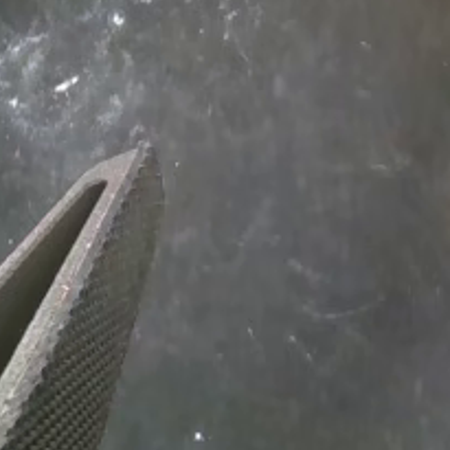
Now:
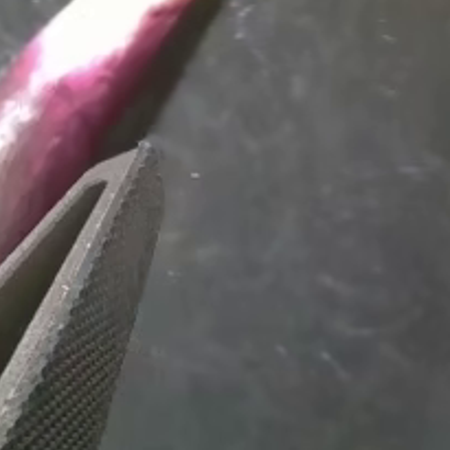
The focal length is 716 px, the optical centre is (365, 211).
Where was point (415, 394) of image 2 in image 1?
[376, 376]
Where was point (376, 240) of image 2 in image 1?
[345, 230]
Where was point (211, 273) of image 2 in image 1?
[188, 257]
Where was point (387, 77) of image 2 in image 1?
[362, 81]
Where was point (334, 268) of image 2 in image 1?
[305, 256]
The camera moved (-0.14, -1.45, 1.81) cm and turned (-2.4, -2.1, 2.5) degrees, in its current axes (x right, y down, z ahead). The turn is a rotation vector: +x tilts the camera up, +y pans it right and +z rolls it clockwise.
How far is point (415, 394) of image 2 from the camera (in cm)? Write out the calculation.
Match in image 1: (376, 376)
Lens distortion: small
With the camera's turn undone = (376, 376) rotated by (2.4, 2.1, -2.5) degrees = (409, 344)
Disparity in y = 344 − 394 = -50 px
Pixels from centre = 344 − 211 = 133 px
Depth = (focal length × move down − pixels from centre × move ahead) / disparity = (716 × (-1.45) − 133 × 1.81) / (-50) = (-1038.2 − 240.73) / (-50) = -1278.93 / (-50) = 25.6 cm
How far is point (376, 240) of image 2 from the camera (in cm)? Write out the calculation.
Match in image 1: (345, 230)
Lens distortion: small
With the camera's turn undone = (345, 230) rotated by (2.4, 2.1, -2.5) degrees = (371, 200)
Disparity in y = 200 − 240 = -40 px
Pixels from centre = 200 − 211 = -11 px
Depth = (focal length × move down − pixels from centre × move ahead) / disparity = (716 × (-1.45) − (-11) × 1.81) / (-40) = (-1038.2 − (-19.91)) / (-40) = -1018.29 / (-40) = 25.5 cm
